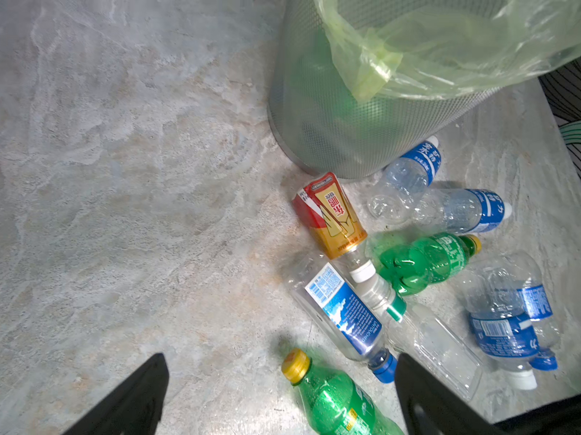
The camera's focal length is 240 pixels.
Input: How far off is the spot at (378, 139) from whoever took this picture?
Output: Roughly 10.4 inches
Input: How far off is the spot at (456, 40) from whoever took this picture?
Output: Roughly 5.8 inches
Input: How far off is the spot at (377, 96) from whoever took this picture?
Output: Roughly 8.2 inches
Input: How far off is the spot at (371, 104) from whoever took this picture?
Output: Roughly 8.8 inches
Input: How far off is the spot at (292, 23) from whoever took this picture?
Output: Roughly 9.8 inches
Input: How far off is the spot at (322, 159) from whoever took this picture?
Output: Roughly 12.7 inches
